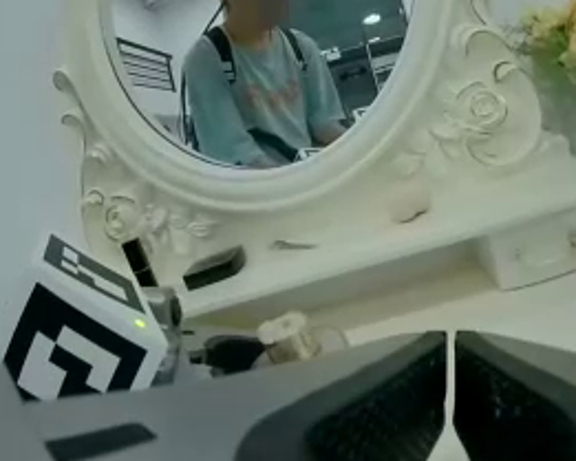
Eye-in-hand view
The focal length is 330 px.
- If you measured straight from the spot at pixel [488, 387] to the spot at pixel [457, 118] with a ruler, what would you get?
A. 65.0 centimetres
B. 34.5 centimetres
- B. 34.5 centimetres
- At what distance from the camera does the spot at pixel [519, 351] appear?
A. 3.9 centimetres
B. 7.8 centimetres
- B. 7.8 centimetres
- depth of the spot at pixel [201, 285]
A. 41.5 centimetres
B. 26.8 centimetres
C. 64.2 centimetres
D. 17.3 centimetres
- A. 41.5 centimetres
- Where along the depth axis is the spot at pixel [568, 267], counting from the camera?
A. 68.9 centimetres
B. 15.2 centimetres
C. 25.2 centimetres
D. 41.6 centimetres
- C. 25.2 centimetres
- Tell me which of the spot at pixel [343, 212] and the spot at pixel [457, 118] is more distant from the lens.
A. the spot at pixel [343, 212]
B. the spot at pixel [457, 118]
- A. the spot at pixel [343, 212]
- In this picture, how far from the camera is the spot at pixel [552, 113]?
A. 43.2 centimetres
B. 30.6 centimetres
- B. 30.6 centimetres
